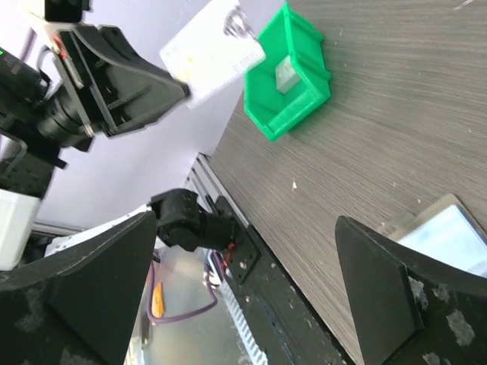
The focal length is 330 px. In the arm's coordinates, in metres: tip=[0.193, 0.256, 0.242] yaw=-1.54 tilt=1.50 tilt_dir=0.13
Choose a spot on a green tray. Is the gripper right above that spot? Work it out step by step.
Green tray: pixel (302, 43)
Where the gripper would land: (477, 293)
Gap right in the image ≈ -0.086 m
Gap up in the image ≈ 0.366 m
Image right, in the arm's axes = (cos(yaw), sin(yaw)) = (cos(-1.54), sin(-1.54)) = (0.031, -1.000)
Image up, in the arm's axes = (-sin(yaw), cos(yaw)) = (1.000, 0.031)
Move = gap right × image right + gap up × image up = -0.086 × (0.031, -1.000) + 0.366 × (1.000, 0.031) = (0.363, 0.097) m
New position = tip + move = (0.193, 0.256) + (0.363, 0.097) = (0.556, 0.353) m
Distance to move = √(0.363² + 0.097²) = 0.376 m
Lined up (within 0.02 m)? 0.376 ≥ 0.02, so no
